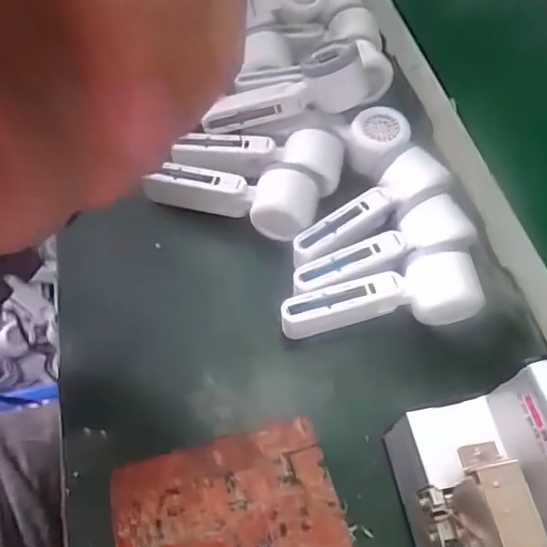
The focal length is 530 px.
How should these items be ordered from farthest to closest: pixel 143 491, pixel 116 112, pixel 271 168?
pixel 271 168, pixel 143 491, pixel 116 112

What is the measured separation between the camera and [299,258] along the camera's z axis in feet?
1.48

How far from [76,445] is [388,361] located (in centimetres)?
28.0

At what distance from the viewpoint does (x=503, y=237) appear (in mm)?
576

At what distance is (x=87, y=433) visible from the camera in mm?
409

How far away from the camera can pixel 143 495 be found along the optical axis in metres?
0.35

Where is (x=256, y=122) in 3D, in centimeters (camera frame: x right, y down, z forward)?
(-1.6, -14.6, 50.3)

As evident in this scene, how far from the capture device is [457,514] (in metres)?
0.32

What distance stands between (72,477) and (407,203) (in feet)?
1.14

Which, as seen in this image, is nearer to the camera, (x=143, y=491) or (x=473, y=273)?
(x=143, y=491)

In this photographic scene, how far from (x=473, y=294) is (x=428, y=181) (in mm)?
112

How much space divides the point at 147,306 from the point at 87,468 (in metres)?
0.15

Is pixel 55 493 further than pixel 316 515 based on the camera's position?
Yes

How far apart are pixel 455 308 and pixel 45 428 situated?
0.42 m

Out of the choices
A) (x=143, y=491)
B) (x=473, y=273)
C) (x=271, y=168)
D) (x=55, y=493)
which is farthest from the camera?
(x=55, y=493)

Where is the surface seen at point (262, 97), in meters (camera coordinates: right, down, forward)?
(-0.011, -0.171, 0.505)

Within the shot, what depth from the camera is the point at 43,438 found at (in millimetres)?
540

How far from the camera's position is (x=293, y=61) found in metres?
0.53

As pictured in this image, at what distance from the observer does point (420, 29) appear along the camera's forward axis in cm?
141.4

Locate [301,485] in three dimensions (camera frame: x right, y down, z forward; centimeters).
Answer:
(1.9, 14.1, 36.0)

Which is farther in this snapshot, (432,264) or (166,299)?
(166,299)

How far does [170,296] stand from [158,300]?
12 mm

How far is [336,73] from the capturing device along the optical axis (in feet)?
1.56
